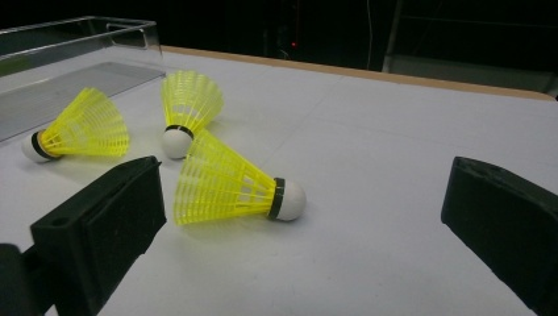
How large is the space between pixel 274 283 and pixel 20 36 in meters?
0.47

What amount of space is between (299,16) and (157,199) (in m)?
1.96

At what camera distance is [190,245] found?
18.2cm

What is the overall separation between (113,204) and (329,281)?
13.1 cm

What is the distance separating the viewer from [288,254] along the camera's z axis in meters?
0.18

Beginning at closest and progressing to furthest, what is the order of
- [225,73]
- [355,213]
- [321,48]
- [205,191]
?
[205,191] → [355,213] → [225,73] → [321,48]

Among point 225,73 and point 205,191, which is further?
point 225,73

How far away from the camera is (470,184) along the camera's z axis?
7.1 cm

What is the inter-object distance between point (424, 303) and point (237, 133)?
0.21m

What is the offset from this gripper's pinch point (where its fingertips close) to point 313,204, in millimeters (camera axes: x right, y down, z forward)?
(17, 28, 99)

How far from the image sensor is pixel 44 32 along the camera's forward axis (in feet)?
1.33

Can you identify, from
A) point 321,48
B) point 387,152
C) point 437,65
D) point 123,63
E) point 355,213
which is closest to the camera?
point 355,213

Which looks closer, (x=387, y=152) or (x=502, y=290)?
(x=502, y=290)

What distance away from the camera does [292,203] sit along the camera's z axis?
0.18 metres

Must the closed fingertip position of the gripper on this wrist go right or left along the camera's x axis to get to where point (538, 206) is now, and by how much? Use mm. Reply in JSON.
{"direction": "right", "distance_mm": 42}

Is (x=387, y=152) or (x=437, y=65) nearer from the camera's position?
(x=387, y=152)

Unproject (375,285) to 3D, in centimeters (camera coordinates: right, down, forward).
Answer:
(5.4, 7.1, 15.9)

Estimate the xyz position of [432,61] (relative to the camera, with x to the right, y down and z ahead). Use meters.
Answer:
(0.786, -0.494, 1.453)

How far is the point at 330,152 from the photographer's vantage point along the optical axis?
267 mm

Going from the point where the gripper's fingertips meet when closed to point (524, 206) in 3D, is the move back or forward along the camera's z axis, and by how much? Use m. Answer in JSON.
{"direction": "back", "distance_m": 0.054}

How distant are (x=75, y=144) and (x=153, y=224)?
0.699 feet

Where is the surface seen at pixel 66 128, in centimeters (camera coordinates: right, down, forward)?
(-17.9, -2.5, 24.0)

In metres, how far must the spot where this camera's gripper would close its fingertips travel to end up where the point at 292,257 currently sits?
0.08

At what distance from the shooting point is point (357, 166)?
9.80 inches

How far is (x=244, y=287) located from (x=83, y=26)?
493mm

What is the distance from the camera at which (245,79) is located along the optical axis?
428mm

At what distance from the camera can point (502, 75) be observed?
53.31 inches
